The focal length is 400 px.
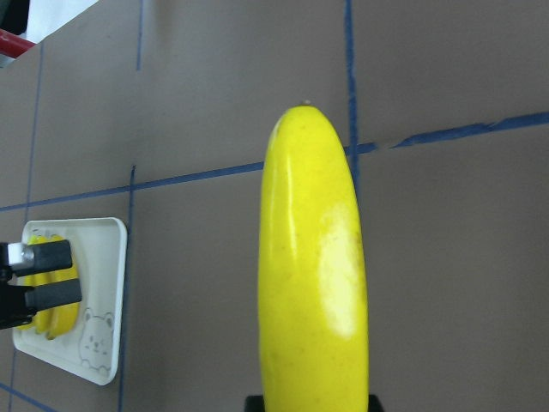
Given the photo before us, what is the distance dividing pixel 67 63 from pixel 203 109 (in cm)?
48.3

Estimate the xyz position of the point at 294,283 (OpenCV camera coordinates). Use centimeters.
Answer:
(0.6, 2.5, 12.3)

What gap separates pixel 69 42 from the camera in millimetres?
869

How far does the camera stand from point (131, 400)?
59.4cm

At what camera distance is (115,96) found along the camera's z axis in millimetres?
725

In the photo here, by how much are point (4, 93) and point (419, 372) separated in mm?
1215

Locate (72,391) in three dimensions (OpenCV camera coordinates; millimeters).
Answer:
(-356, 328, 693)

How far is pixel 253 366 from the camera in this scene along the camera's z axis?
0.467 metres

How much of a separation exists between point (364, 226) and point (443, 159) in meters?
0.099

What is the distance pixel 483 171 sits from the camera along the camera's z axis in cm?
34.6

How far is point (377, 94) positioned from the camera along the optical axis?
41.4 centimetres

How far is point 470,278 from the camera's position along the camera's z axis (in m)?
0.341

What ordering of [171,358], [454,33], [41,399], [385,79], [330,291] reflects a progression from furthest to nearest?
[41,399]
[171,358]
[385,79]
[454,33]
[330,291]

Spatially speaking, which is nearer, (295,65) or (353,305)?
(353,305)

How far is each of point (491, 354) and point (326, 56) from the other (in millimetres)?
345

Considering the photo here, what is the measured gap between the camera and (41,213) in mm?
852

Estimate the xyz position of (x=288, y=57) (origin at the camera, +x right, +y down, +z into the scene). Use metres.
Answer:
(0.016, -0.182, 0.491)

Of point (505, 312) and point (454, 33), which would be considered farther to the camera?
point (454, 33)

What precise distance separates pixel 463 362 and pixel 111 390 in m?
0.536

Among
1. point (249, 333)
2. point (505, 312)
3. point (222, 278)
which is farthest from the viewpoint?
point (222, 278)

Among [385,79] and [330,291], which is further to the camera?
[385,79]

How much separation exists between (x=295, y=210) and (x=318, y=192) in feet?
0.034

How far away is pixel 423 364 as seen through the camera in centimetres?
35.6
